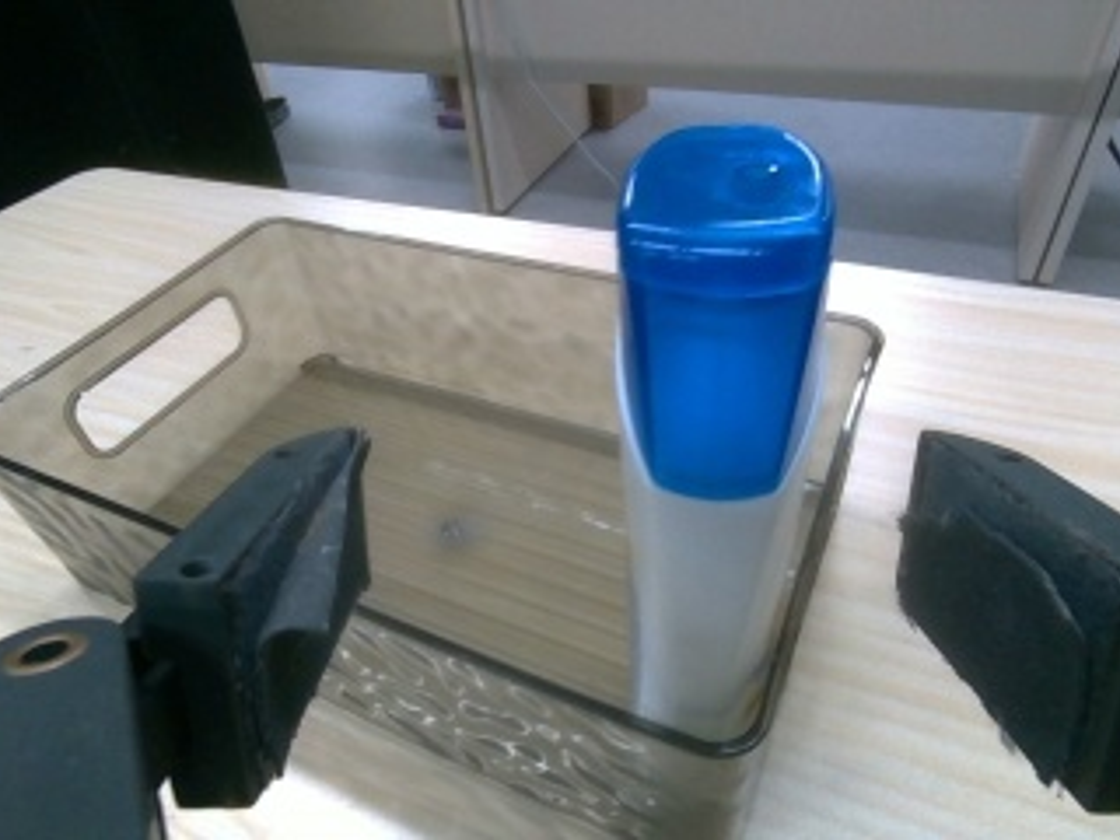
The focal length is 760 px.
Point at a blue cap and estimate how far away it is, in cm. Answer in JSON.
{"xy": [726, 218], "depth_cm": 10.3}
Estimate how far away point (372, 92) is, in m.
2.521
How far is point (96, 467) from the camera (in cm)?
28.6
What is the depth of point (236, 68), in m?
1.191
